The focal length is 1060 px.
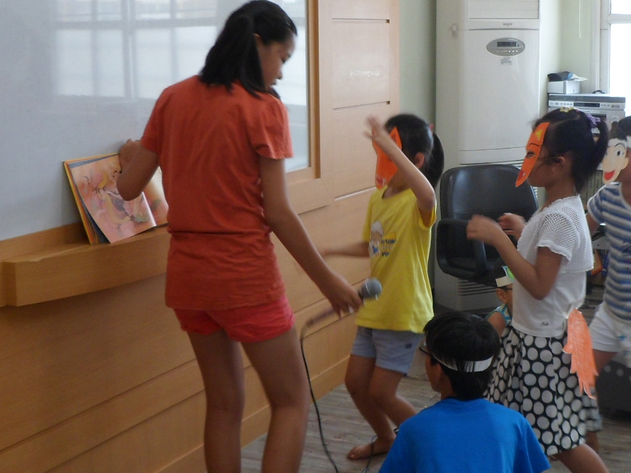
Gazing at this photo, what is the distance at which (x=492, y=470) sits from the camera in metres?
2.31

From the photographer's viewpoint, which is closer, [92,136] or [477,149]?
[92,136]

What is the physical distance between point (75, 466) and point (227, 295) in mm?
721

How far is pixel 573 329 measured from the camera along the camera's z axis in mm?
2710

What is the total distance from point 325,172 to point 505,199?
78cm

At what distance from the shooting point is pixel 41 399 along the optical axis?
2797 millimetres

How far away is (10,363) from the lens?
268 centimetres

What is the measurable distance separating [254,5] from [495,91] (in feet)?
9.73

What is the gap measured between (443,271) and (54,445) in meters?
1.86

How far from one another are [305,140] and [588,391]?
1.61m

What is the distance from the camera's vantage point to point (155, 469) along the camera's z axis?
329cm

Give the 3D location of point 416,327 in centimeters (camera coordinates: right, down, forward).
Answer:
(30, 27, 314)

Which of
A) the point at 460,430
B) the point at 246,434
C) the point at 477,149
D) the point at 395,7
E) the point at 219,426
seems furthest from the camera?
the point at 477,149

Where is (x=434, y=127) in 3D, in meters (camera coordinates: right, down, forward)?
(0.63, -0.58, 5.59)

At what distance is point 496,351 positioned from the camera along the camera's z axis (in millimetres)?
2390

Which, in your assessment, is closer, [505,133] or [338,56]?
[338,56]

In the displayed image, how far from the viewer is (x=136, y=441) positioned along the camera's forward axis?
3.20 m

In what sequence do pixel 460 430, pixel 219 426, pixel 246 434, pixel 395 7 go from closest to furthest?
pixel 460 430, pixel 219 426, pixel 246 434, pixel 395 7

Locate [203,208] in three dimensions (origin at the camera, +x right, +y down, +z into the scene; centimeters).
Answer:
(-27, -7, 262)

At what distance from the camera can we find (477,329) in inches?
93.1

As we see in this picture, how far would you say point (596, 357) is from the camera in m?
3.19

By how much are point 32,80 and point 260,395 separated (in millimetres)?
1573

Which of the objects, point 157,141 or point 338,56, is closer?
point 157,141
